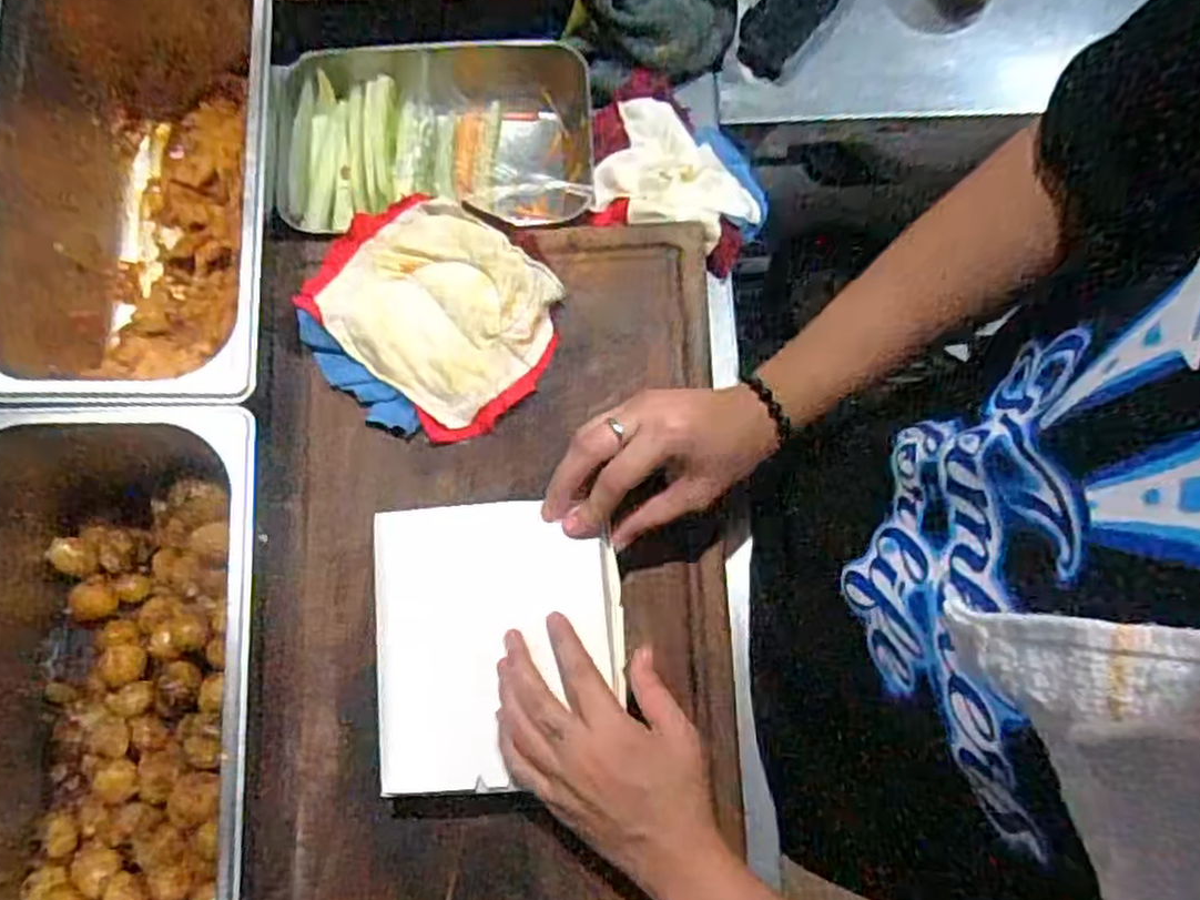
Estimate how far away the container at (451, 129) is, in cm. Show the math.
Edge pixels: (272, 148), (592, 129)
Physical size ≈ 24.5 cm
Size in pixels = √((592 − 272)² + (148 − 129)²) = 321 px
Focal length ≈ 810 px
Depth = focal length × physical size / size in pixels = 810 × 24.5 / 321 = 61.8 cm
